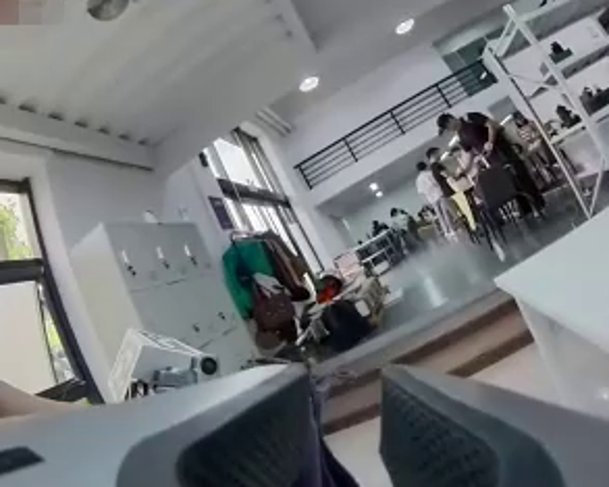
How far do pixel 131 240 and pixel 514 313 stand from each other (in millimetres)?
2735

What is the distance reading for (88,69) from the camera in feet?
5.85

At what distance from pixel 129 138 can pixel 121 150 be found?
0.641 feet

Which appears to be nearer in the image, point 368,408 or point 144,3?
point 144,3

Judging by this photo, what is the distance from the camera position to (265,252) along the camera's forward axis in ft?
11.66

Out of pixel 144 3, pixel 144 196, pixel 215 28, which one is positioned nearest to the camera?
pixel 144 3

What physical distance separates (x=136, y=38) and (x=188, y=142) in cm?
137.0

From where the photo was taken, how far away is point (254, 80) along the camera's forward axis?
108.55 inches

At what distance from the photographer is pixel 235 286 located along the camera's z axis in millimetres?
3367

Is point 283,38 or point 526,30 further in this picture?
point 283,38

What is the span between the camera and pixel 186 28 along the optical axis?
6.170 ft

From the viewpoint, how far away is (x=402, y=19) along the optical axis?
2371 mm

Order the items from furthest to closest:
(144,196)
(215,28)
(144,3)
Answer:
(144,196) → (215,28) → (144,3)

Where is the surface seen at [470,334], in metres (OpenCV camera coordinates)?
(1.241, 0.709, 2.130)

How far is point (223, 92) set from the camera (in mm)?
2844

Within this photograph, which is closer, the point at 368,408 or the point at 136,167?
the point at 368,408

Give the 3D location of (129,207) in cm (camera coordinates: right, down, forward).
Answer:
(-159.2, -30.6, 265.1)

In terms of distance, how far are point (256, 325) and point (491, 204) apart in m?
2.93

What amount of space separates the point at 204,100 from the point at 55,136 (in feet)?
4.59

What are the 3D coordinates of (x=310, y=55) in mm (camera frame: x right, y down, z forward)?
(32, -1740, 2570)

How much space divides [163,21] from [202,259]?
179.1 cm

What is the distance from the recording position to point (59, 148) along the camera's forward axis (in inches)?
81.18

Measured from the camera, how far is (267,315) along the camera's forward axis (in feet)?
10.53
